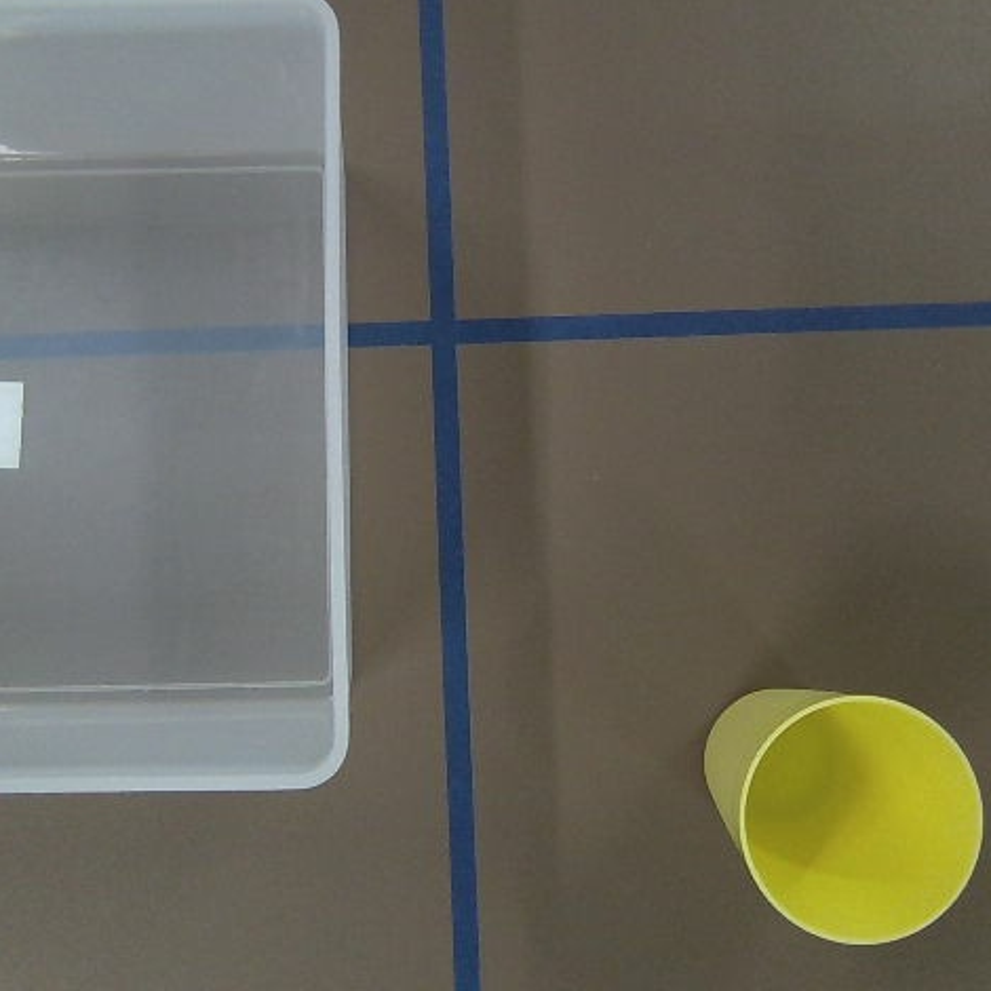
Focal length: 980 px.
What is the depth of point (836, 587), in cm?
39.3
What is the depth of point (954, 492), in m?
0.396
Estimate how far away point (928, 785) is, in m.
0.335
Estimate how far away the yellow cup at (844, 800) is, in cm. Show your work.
Physical size ≈ 8.8 cm
Edge pixels: (844, 694), (844, 943)
Size in pixels = 943 - 694 = 249 px
Depth = focal length · physical size / size in pixels = 980 · 8.8 / 249 = 34.6 cm
